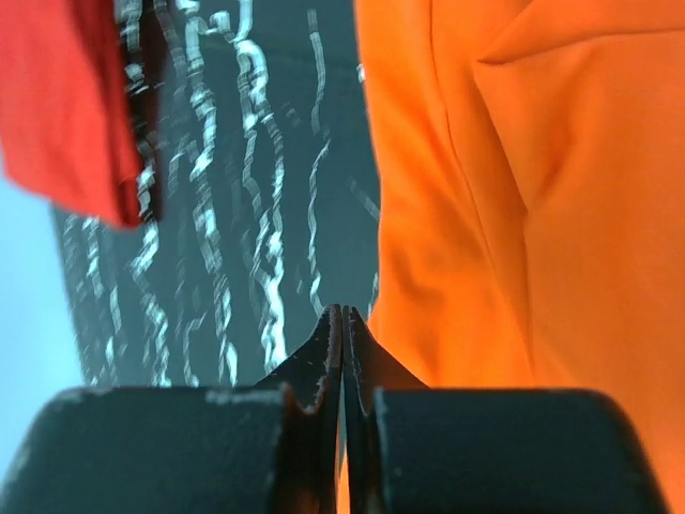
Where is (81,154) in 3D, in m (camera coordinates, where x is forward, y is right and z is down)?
(0.345, -0.221, -0.089)

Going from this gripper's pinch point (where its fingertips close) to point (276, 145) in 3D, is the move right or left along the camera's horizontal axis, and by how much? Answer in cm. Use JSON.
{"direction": "left", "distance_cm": 3.6}

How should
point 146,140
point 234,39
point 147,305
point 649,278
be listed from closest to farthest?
point 649,278 < point 234,39 < point 146,140 < point 147,305

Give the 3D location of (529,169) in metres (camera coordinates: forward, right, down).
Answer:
(0.133, 0.058, -0.029)

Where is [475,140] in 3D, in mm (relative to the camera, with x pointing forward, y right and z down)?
(143, 44, -41)

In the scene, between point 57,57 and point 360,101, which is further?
point 57,57

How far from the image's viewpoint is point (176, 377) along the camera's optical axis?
0.365 m

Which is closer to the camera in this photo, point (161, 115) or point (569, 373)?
point (569, 373)

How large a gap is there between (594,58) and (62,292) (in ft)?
1.993

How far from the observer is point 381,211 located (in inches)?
6.82

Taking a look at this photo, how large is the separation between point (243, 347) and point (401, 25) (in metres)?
0.217

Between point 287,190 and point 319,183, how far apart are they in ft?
0.080

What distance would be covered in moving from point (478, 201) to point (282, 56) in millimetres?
131

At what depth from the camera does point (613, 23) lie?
0.114 meters

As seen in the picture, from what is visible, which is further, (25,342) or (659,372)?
(25,342)

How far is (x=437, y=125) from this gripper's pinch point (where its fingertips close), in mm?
77

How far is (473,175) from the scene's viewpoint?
5.70 inches

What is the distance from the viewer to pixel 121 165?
32.3cm

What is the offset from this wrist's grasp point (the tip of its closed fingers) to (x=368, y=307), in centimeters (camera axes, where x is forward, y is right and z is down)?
(5.8, 1.3, 0.3)

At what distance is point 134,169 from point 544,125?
0.988 ft

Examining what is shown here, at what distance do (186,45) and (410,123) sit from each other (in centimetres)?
18.0

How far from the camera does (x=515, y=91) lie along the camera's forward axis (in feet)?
0.427

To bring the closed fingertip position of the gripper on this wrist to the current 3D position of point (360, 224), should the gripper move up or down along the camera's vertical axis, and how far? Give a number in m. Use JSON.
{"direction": "up", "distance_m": 0.037}

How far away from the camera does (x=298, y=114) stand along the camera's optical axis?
0.693ft

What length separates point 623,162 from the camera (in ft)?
0.381

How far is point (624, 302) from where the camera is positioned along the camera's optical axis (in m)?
0.121

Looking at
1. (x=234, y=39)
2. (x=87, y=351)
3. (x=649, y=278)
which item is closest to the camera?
(x=649, y=278)
